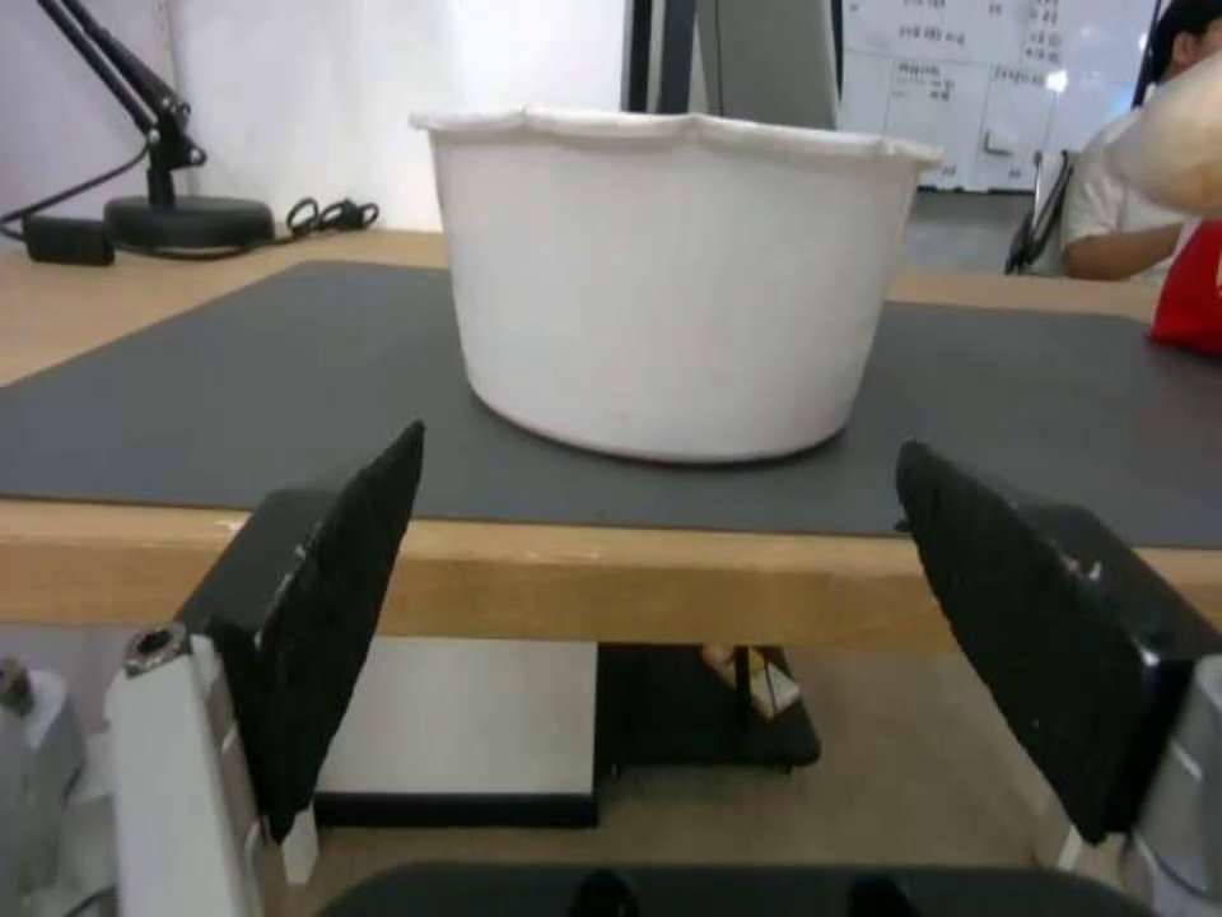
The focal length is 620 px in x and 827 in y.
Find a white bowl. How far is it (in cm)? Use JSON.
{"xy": [675, 273], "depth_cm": 21.5}
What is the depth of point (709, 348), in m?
0.228
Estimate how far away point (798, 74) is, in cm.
171.9
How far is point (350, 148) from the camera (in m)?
0.773
